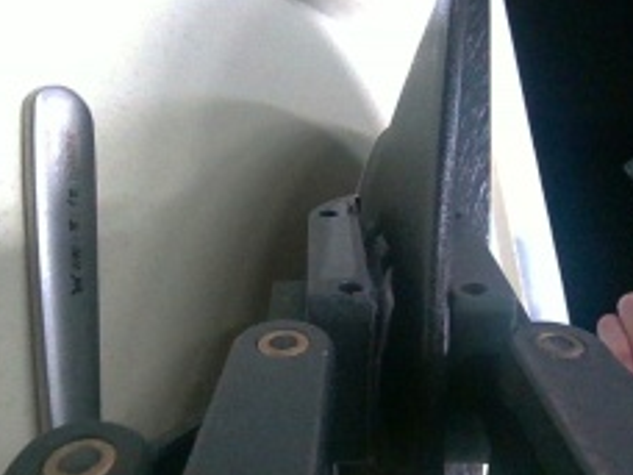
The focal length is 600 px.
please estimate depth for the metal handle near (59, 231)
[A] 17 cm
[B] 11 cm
[B] 11 cm
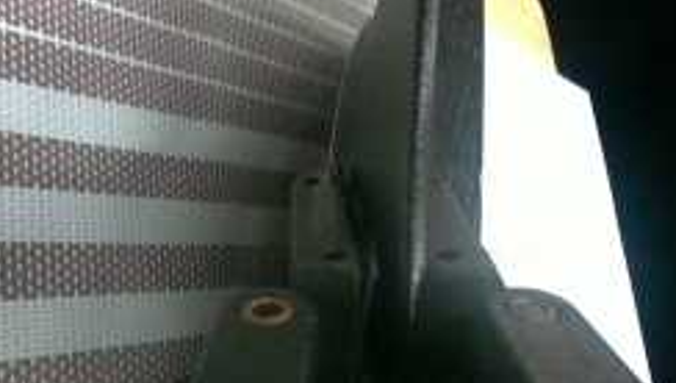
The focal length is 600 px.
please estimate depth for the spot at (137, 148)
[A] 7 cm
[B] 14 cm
[B] 14 cm
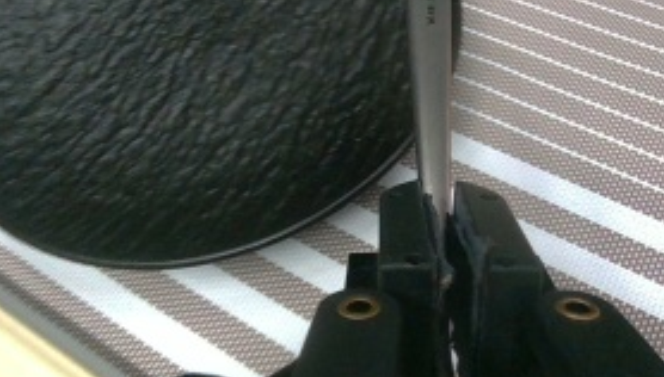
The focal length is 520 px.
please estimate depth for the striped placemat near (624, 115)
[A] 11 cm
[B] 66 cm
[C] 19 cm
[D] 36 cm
[C] 19 cm
